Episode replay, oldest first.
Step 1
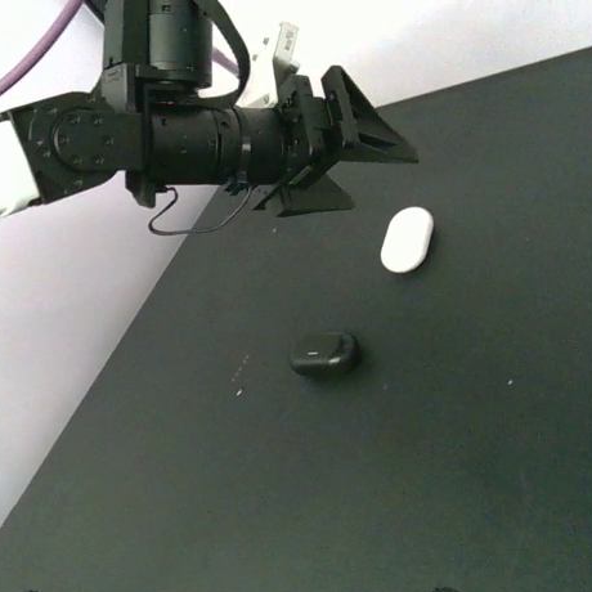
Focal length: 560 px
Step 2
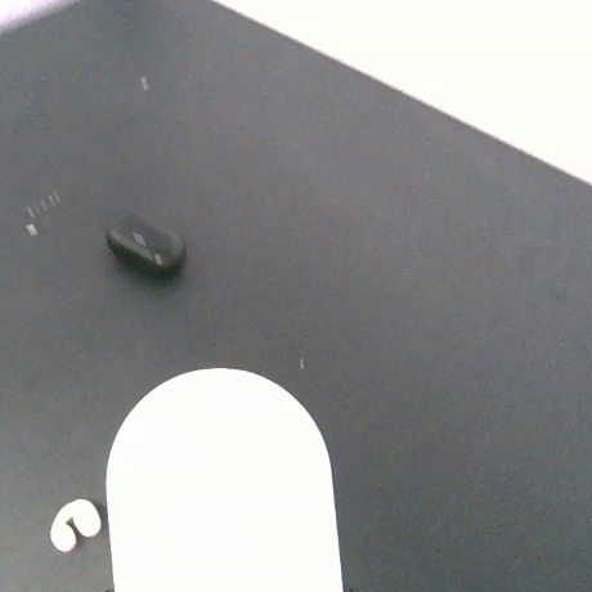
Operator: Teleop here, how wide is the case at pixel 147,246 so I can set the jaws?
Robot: Approx. 3.8 centimeters
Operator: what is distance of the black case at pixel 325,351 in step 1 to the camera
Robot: Approx. 45.8 centimeters
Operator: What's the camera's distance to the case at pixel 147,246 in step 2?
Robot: Approx. 42.3 centimeters
